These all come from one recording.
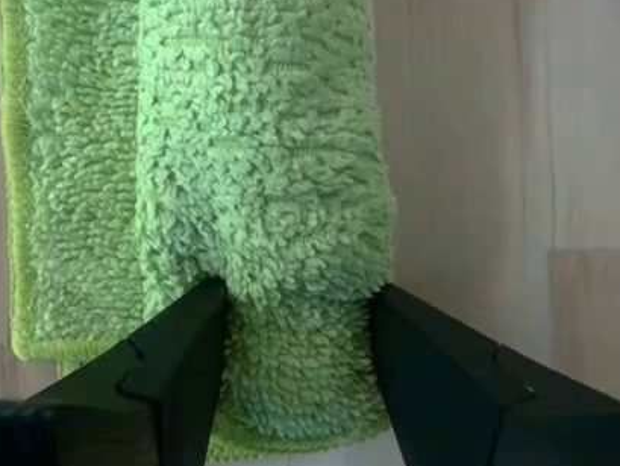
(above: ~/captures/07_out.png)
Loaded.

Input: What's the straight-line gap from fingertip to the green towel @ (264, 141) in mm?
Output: approx 40 mm
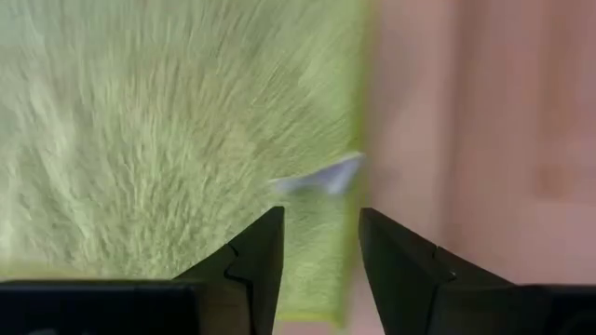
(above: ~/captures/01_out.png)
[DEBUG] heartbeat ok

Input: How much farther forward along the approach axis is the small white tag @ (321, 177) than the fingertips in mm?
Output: Approximately 21 mm.
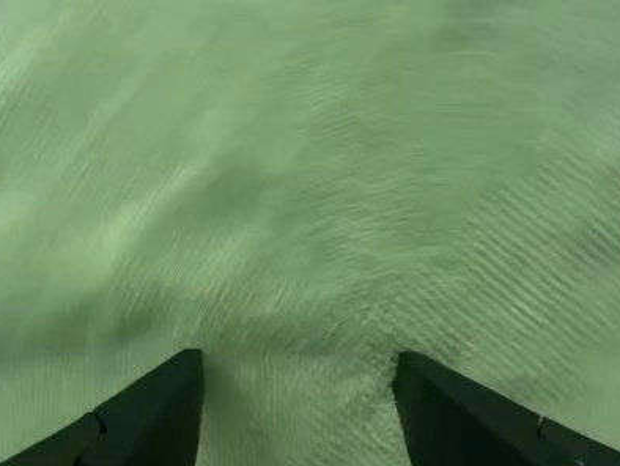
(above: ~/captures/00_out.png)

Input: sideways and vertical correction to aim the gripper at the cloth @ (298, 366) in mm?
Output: Move 3 mm to the left and 7 mm up.
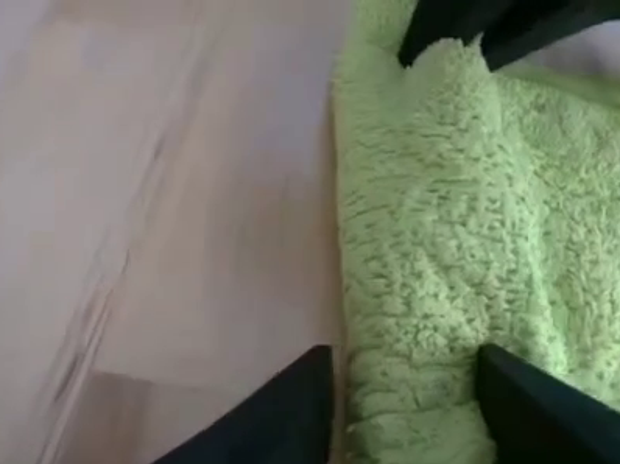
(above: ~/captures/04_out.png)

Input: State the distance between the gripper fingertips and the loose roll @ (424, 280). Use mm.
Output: I'd put it at 20 mm.
